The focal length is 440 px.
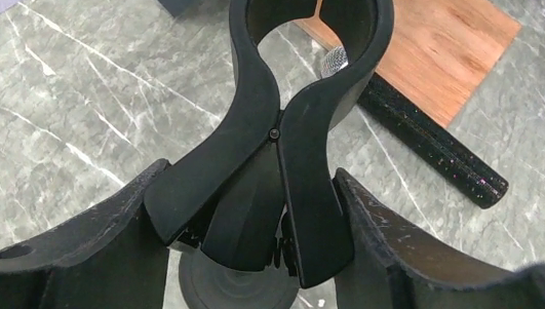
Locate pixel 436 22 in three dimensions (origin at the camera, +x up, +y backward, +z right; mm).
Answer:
(166, -543, 207)

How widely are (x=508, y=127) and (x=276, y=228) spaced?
500mm

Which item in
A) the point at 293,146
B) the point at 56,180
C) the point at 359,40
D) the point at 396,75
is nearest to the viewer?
the point at 293,146

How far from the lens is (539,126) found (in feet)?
1.73

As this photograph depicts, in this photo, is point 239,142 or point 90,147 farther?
point 90,147

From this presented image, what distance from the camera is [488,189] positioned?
448 mm

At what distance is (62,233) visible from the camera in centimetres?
9.0

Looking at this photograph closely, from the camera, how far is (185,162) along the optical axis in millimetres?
108

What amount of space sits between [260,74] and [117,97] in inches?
14.89

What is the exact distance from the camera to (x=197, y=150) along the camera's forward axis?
10.9 cm

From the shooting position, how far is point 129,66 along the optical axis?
469mm

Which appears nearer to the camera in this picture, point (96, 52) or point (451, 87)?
point (96, 52)

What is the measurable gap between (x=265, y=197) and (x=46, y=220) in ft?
1.19

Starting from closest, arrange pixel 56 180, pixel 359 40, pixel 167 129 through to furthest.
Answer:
pixel 359 40
pixel 56 180
pixel 167 129

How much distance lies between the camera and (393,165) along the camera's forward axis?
0.48m

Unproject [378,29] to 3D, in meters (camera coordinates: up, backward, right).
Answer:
(0.034, -0.117, 0.029)

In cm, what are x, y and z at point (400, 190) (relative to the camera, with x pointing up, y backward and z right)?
(-3.7, -46.8, 13.5)

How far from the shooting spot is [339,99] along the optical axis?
4.42 inches

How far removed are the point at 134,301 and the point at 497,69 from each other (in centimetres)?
56.5

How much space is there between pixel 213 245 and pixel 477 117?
490 mm

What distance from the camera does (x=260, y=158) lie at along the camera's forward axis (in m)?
0.11

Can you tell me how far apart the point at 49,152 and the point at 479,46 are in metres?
0.50

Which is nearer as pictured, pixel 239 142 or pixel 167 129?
pixel 239 142
